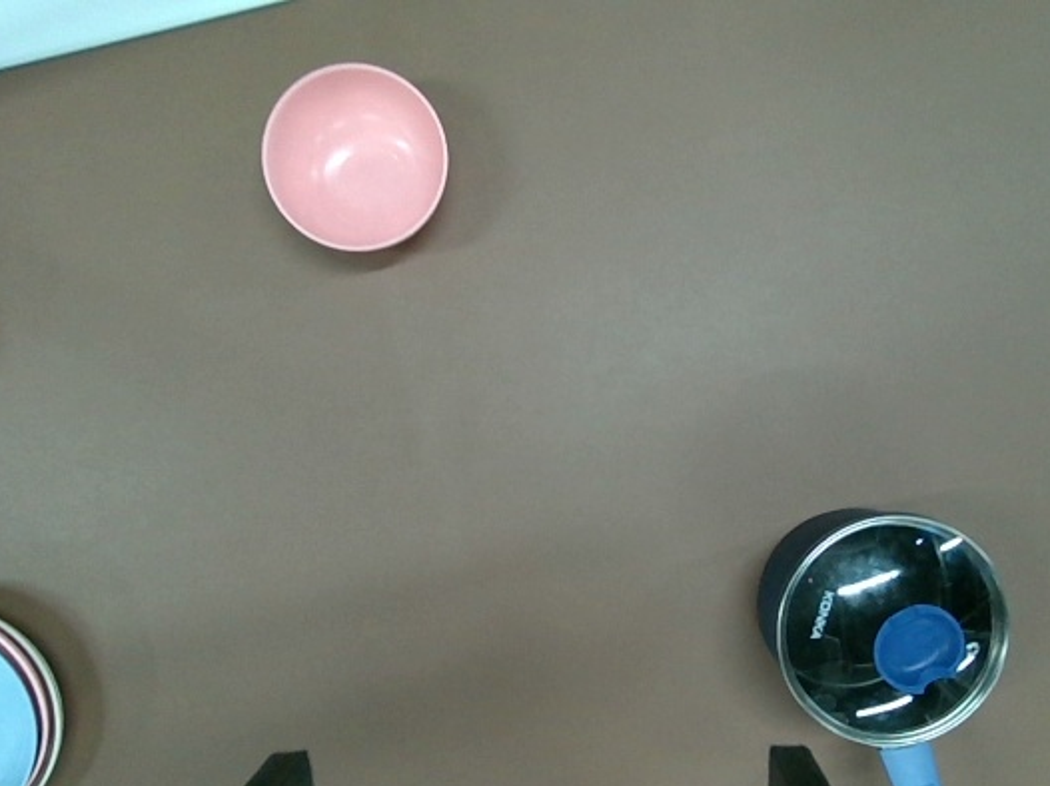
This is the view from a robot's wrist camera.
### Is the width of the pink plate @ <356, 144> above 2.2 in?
Yes

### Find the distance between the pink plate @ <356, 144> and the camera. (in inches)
About 23.4 in from the camera.

